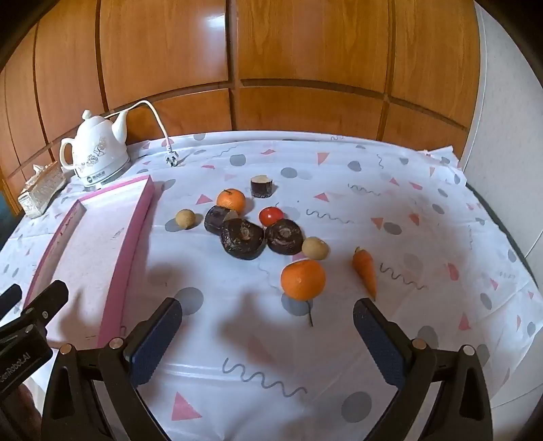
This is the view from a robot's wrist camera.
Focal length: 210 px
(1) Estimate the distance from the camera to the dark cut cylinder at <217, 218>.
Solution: About 23.1 centimetres.
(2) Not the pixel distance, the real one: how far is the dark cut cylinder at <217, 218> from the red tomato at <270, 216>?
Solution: About 6.5 centimetres.
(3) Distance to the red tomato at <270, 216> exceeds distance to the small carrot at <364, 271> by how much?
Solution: About 5.1 centimetres.
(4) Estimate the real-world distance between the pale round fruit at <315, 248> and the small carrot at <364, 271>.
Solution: About 6.0 centimetres.
